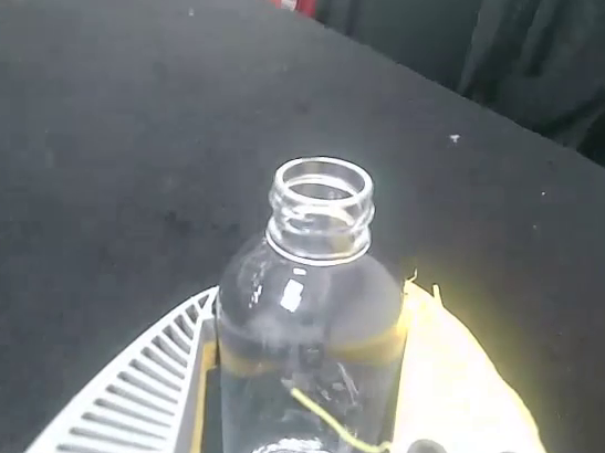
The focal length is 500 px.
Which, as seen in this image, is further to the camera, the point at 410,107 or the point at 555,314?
the point at 410,107

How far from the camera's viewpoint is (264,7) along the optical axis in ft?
1.651

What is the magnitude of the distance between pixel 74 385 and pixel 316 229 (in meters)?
0.178

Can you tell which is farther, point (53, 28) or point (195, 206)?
point (53, 28)

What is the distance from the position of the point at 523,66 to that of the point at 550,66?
0.028 m

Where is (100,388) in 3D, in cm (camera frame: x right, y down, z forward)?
(-3.7, 2.9, 9.1)

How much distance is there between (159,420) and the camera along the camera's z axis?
87mm

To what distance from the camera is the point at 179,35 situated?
0.437 metres

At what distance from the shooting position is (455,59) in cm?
61.9

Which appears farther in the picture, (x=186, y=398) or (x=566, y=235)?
(x=566, y=235)

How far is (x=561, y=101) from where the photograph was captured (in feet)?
1.955

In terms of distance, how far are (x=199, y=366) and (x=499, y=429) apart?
0.189 ft

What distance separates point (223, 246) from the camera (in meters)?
0.291

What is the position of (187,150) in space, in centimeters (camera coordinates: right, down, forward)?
(-7.8, -5.1, 34.1)

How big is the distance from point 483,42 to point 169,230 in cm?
46.8

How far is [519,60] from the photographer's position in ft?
1.928

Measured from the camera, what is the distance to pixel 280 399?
107 millimetres
